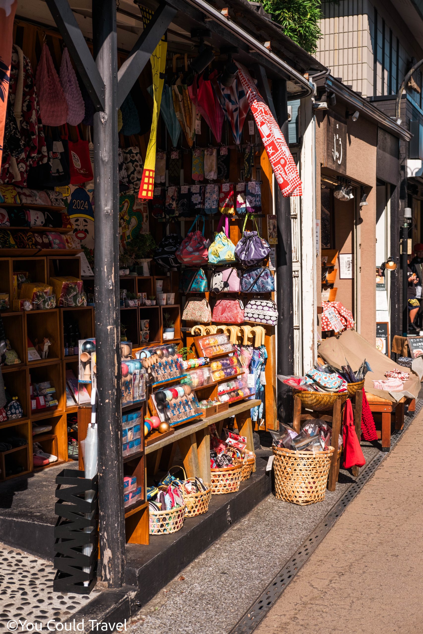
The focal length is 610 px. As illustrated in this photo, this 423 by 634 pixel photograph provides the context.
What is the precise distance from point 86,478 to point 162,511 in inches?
28.2

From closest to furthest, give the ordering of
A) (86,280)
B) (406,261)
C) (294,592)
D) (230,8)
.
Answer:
1. (294,592)
2. (230,8)
3. (86,280)
4. (406,261)

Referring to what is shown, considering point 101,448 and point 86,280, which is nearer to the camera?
point 101,448

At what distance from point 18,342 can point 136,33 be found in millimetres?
2805

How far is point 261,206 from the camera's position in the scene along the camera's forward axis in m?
6.26

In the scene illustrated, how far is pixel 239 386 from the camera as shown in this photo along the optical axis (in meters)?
5.41

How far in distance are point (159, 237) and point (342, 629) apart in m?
4.48

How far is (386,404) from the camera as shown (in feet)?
22.6

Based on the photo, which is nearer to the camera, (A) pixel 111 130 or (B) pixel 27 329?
(A) pixel 111 130

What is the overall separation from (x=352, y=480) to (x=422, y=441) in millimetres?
1828

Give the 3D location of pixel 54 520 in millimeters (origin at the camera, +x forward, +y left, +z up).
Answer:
(3748, 966, -1250)

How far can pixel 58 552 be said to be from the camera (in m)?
3.47

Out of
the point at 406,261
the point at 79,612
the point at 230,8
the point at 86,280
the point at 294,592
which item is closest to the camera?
the point at 79,612

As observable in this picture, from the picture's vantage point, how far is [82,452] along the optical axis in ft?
11.7

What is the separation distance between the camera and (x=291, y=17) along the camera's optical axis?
15195 mm

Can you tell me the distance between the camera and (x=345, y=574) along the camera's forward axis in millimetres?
3955

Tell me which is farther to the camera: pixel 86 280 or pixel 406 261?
pixel 406 261

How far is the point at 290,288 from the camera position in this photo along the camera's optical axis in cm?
614

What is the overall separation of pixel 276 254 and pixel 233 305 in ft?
2.27

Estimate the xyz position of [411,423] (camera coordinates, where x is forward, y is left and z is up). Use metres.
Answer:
(8.23, -2.71, -1.43)

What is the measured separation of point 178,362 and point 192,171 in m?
2.65

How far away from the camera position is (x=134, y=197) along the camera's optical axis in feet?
21.1

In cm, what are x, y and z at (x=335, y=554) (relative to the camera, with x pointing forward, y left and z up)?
(427, -87, -167)
